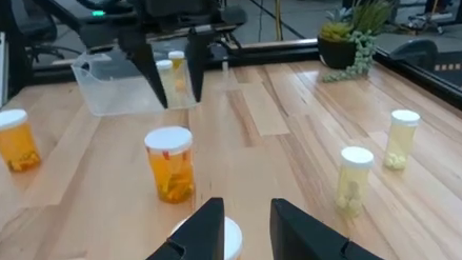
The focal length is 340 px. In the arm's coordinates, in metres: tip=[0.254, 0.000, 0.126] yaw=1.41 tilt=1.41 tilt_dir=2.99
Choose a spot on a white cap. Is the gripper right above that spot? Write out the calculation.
White cap: pixel (8, 118)
Going straight down, the gripper lands: below the image
Offset right in the image ≈ -0.259 m
Offset up in the image ≈ 0.273 m
Image right, in the arm's axes = (cos(yaw), sin(yaw)) = (cos(1.41), sin(1.41)) = (0.160, 0.987)
Image up, in the arm's axes = (-sin(yaw), cos(yaw)) = (-0.987, 0.160)
Move = offset right × image right + offset up × image up = -0.259 × (0.160, 0.987) + 0.273 × (-0.987, 0.160) = (-0.311, -0.212) m
New position = tip + move = (0.254, 0.000) + (-0.311, -0.212) = (-0.057, -0.212) m
Distance to move = √((-0.311)² + (-0.212)²) = 0.376 m
Lined up (within 0.02 m)? 0.376 ≥ 0.02, so no
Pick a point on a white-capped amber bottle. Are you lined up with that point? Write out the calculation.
White-capped amber bottle: pixel (404, 117)
Going straight down, the gripper lands: below the image
Offset right in the image ≈ 0.172 m
Offset up in the image ≈ 0.233 m
Image right, in the arm's axes = (cos(yaw), sin(yaw)) = (cos(1.41), sin(1.41)) = (0.160, 0.987)
Image up, in the arm's axes = (-sin(yaw), cos(yaw)) = (-0.987, 0.160)
Move = offset right × image right + offset up × image up = 0.172 × (0.160, 0.987) + 0.233 × (-0.987, 0.160) = (-0.202, 0.207) m
New position = tip + move = (0.254, 0.000) + (-0.202, 0.207) = (0.052, 0.207) m
Distance to move = √((-0.202)² + 0.207²) = 0.289 m
Lined up (within 0.02 m)? 0.289 ≥ 0.02, so no
